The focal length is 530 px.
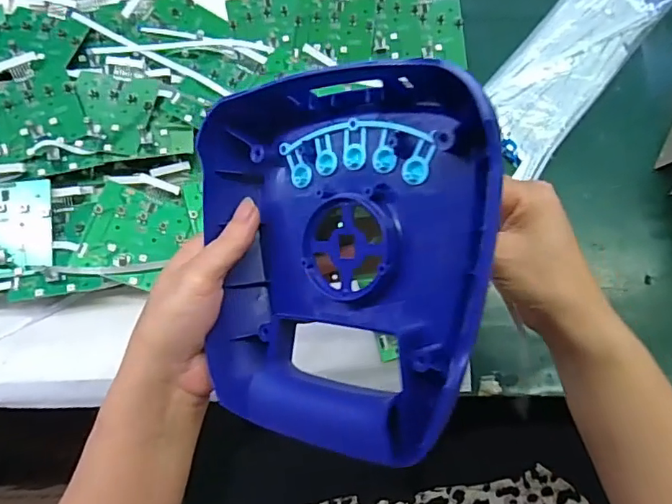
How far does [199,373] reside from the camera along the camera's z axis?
299 mm

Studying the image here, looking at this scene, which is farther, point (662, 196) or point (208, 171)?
point (662, 196)

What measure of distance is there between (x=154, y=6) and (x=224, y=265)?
1.140ft

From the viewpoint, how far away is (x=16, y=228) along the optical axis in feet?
1.429

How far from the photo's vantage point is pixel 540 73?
0.487 meters

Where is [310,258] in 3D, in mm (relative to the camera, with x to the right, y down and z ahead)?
(-14, 4, 287)

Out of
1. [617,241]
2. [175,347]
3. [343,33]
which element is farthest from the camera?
[343,33]

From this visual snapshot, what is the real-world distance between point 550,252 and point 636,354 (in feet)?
0.242

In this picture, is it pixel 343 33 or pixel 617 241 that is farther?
pixel 343 33

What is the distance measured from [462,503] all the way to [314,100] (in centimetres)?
36.6

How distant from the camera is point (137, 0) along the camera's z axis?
20.06 inches

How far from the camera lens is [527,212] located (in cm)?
29.2

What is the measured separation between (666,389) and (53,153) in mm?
475

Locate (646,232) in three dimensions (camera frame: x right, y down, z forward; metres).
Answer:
(0.270, -0.017, 0.459)

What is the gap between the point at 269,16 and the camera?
516mm

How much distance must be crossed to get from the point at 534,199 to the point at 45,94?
0.419m

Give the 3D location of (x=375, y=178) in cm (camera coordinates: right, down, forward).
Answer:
(2.0, -3.8, 27.0)

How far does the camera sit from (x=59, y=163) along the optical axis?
1.490 ft

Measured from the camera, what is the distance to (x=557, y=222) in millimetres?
291

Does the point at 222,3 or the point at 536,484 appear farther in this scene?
the point at 222,3

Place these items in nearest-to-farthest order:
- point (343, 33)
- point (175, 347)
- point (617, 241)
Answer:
point (175, 347)
point (617, 241)
point (343, 33)

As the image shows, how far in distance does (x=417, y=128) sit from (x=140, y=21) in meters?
0.372

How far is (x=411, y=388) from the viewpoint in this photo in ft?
0.795
